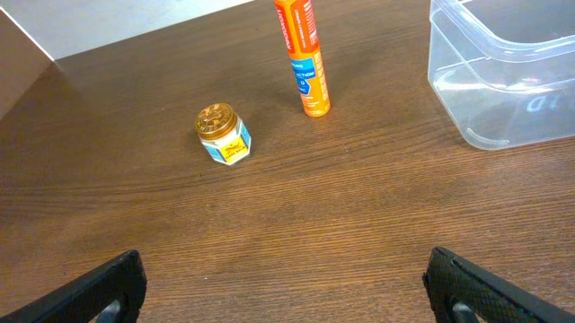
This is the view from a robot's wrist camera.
Q1. Lateral offset, tool tip to the container at (x=298, y=18) (m)?
A1. 0.008 right

Q2. In gripper-forward terms, how far away is the small jar from the tips (m)?
A2. 0.178

Q3. how far ahead along the gripper direction is the container at (x=298, y=18)
[m]
A3. 0.181

Q4. Is the arm lined up on the small jar, give or take 0.04 m?
A4. Nope.

